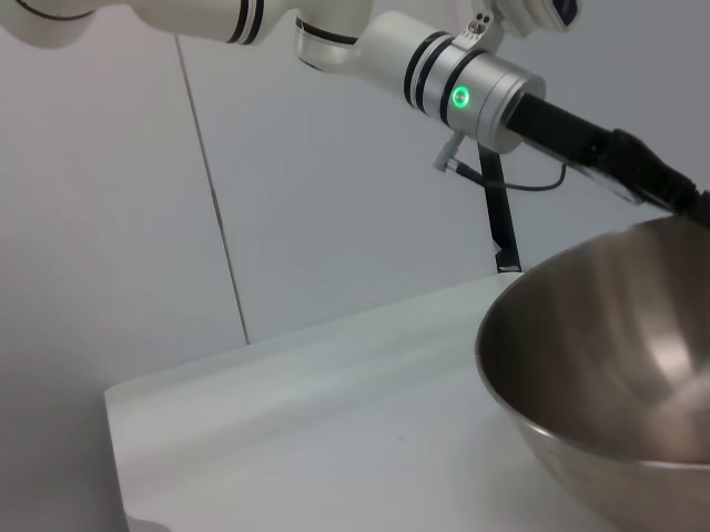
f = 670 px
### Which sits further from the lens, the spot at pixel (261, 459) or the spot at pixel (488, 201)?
spot at pixel (488, 201)

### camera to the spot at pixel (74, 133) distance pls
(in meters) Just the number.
0.755

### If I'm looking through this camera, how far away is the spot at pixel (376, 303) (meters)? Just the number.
0.911

